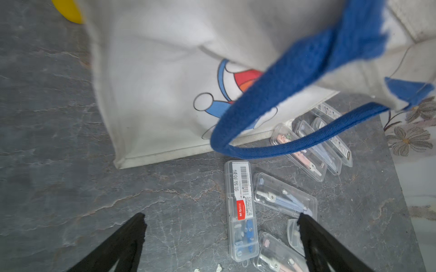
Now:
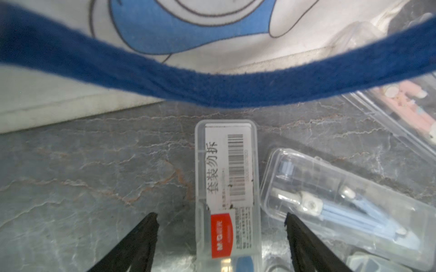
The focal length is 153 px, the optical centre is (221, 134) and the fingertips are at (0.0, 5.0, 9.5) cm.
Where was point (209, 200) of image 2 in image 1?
[235, 194]
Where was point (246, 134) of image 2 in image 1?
[246, 166]
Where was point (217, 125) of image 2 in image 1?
[236, 162]
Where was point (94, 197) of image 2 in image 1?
[180, 198]
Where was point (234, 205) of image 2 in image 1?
[244, 196]
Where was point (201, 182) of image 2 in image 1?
[231, 186]
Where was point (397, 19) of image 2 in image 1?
[294, 122]
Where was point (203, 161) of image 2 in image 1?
[232, 177]
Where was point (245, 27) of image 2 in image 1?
[248, 127]
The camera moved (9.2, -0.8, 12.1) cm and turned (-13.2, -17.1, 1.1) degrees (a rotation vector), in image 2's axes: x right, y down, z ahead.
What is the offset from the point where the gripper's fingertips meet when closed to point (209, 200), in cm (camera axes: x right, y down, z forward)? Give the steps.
Same point in image 1: (235, 194)
Lens distortion: small
Without the rotation = (235, 194) rotated by (13.2, 17.1, -1.1) degrees = (282, 158)
Shift in x = 282 - 209 = 73 px
Pixels from centre = 282 - 221 = 61 px
Depth = (focal length × move right - pixels from centre × move ahead) / shift = (153 × 9.2 - 61 × 12.1) / 73 = (1407.6 - 738.1) / 73 = 669.5 / 73 = 9.2 cm
Right of the camera ≈ -0.7 cm
Down from the camera ≈ 3.8 cm
From the fingertips = (right, down, depth) - fingertips = (-0.7, 3.8, 9.2) - (0.0, 5.0, 9.5) = (-0.7, -1.2, -0.3) cm
Between the fingers? maybe
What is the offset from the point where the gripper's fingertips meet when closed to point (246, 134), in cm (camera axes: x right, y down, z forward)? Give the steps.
Same point in image 1: (246, 166)
Lens distortion: small
Without the rotation = (246, 166) rotated by (13.2, 17.1, -1.1) degrees = (296, 130)
Shift in x = 296 - 246 = 50 px
Pixels from centre = 296 - 221 = 75 px
Depth = (focal length × move right - pixels from centre × move ahead) / shift = (153 × 9.2 - 75 × 12.1) / 50 = (1407.6 - 907.5) / 50 = 500.1 / 50 = 10.0 cm
Right of the camera = (x - centre x) × depth / focal length = (246 - 221) × 10.0 / 153 = 1.6 cm
Down from the camera = (y - centre y) × depth / focal length = (134 - 134) × 10.0 / 153 = 0.0 cm
From the fingertips = (right, down, depth) - fingertips = (1.6, 0.0, 10.0) - (0.0, 5.0, 9.5) = (1.6, -5.0, 0.5) cm
Between the fingers? no
